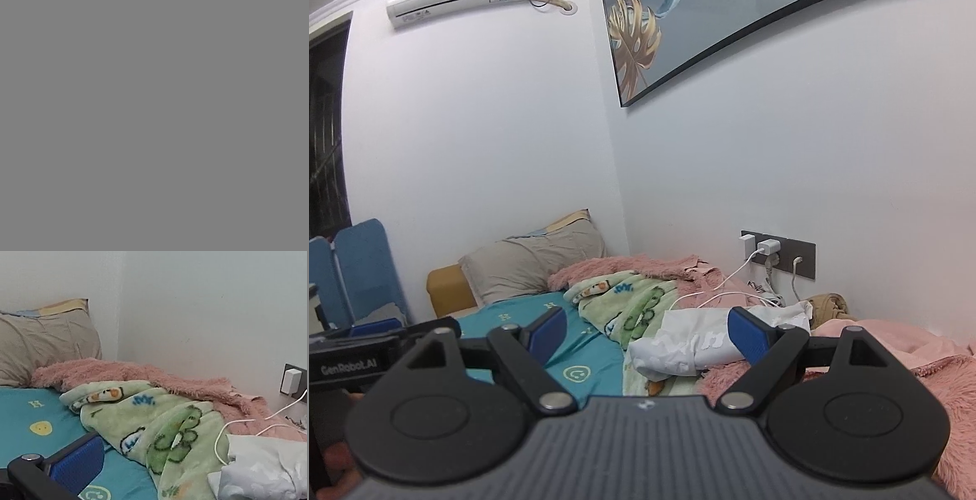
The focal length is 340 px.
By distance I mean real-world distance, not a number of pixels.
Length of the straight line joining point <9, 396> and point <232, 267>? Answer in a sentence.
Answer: That's roughly 86.2 centimetres.
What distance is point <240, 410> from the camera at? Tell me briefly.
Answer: 79.4 centimetres, roughly.
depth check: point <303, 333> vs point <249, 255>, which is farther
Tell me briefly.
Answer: Farther: point <249, 255>
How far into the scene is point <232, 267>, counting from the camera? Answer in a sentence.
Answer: That's 102.2 centimetres.
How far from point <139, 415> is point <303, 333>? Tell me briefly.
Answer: Around 48.7 centimetres, point to point.
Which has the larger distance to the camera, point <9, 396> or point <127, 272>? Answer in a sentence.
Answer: Point <127, 272> is more distant.
